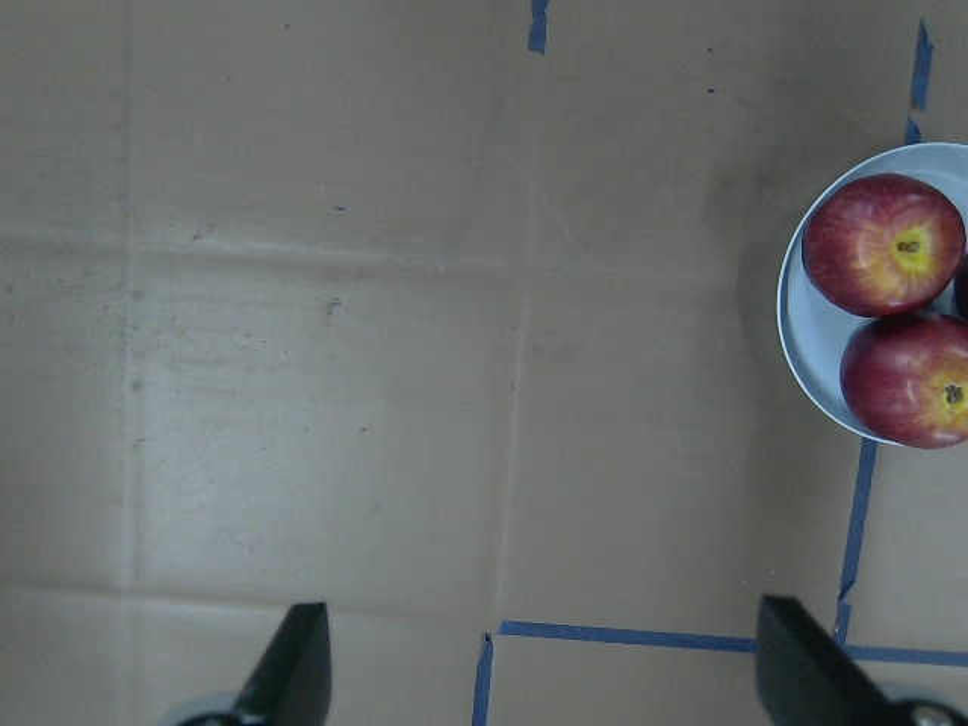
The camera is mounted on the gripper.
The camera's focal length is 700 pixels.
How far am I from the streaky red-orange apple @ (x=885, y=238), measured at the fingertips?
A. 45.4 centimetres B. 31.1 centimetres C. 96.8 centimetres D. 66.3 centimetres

B

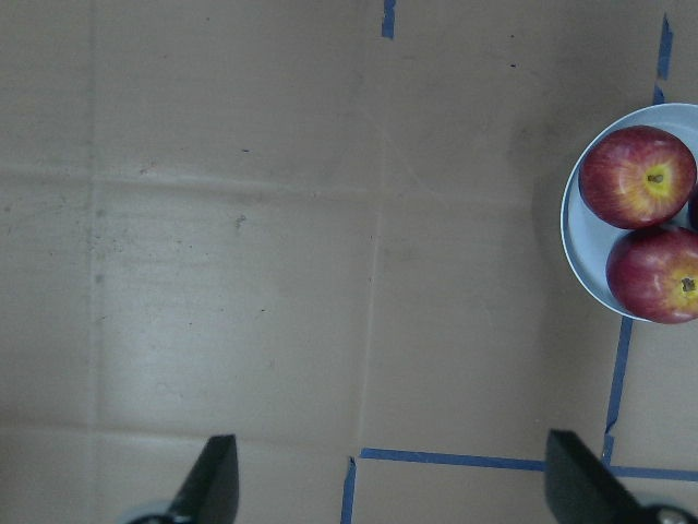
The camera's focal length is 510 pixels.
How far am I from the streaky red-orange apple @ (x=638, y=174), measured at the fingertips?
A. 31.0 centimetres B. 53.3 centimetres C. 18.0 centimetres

A

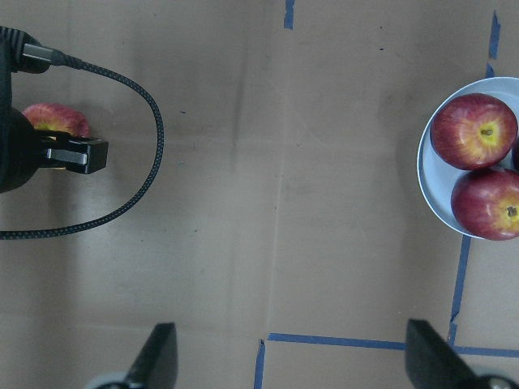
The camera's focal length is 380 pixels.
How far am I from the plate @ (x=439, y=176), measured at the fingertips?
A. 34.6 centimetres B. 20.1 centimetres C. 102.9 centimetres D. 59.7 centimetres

A

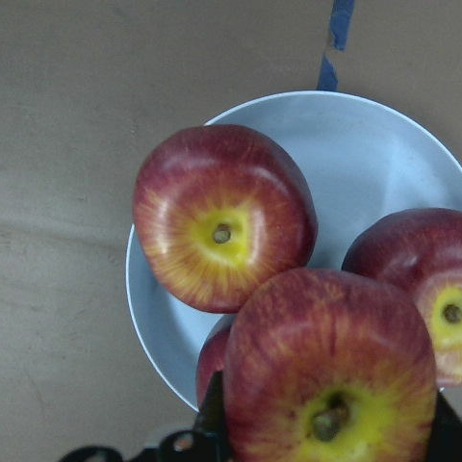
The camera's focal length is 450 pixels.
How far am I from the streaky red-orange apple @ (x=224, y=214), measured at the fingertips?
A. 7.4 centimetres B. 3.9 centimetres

A

